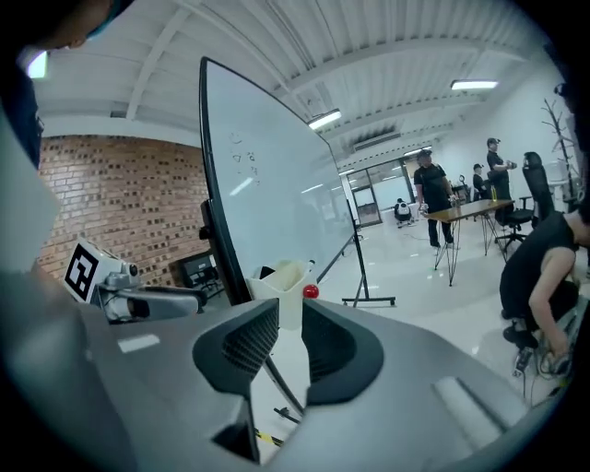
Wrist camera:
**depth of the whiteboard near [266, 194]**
36.0 cm

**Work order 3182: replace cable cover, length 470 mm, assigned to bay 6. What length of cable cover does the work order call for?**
The work order calls for a cable cover 470 mm long.

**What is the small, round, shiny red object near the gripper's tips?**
A red ball

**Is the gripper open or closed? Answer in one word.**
Open

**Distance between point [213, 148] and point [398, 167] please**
475.6 cm

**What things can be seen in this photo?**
There is a whiteboard, a brick wall, a wooden-topped table, office chairs, a cream-coloured container, a small red ball and several people.

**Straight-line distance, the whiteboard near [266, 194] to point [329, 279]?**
186.9 cm

